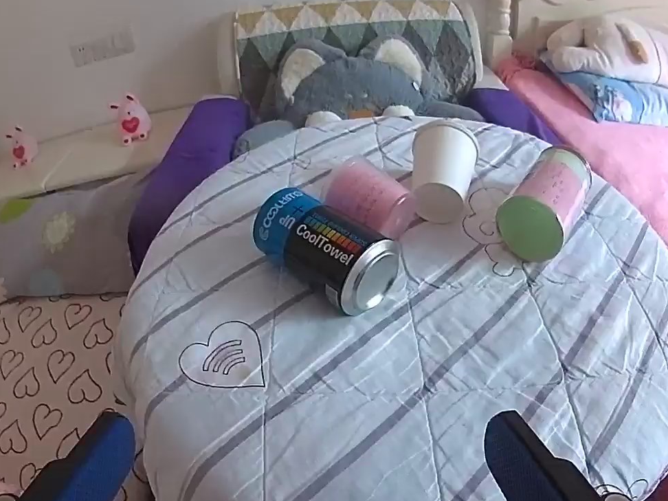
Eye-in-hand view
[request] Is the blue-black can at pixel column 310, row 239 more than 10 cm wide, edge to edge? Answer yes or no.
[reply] no
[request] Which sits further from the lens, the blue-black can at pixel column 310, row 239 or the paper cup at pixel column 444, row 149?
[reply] The more distant is the paper cup.
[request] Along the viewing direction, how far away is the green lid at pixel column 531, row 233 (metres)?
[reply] The depth is 0.331 m.
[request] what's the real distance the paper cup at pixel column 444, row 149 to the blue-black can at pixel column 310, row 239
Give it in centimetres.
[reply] The distance is about 18.5 cm.
